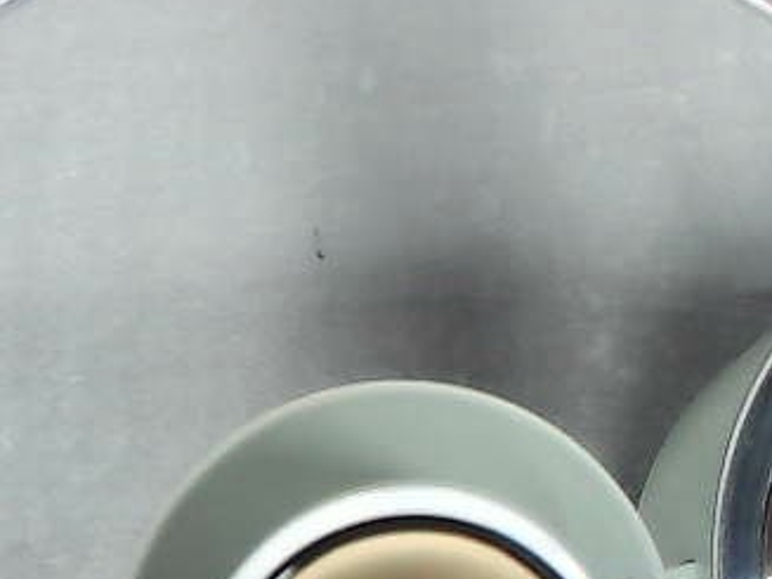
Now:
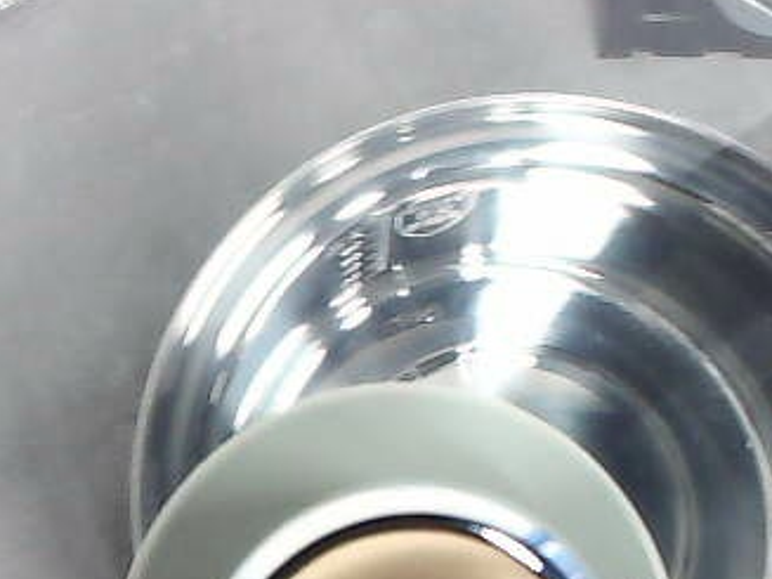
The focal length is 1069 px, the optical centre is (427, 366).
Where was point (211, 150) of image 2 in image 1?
[723, 154]
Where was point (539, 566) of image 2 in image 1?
moved
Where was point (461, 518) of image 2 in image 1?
moved
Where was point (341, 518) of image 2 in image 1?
moved
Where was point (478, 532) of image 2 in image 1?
moved
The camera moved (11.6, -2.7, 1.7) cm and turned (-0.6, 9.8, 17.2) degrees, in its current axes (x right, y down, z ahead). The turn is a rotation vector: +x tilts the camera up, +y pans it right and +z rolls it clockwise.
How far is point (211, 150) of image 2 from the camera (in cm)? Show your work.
Match in image 1: (723, 154)
Lens distortion: small
Without the rotation = (723, 154) rotated by (0.6, -9.8, -17.2) degrees = (462, 99)
Disparity in x = 462 - 211 = 251 px
Pixels from centre = 462 - 427 = 35 px
Depth = (focal length * move right - pixels from centre * move ahead) / disparity = (1069 * 11.6 - 35 * 1.7) / 251 = (12400.4 - 59.5) / 251 = 12340.9 / 251 = 49.2 cm
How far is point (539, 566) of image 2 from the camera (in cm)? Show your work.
Match in image 1: it moved, so can't triangulate
Depth by eye ≈ 10.8 cm
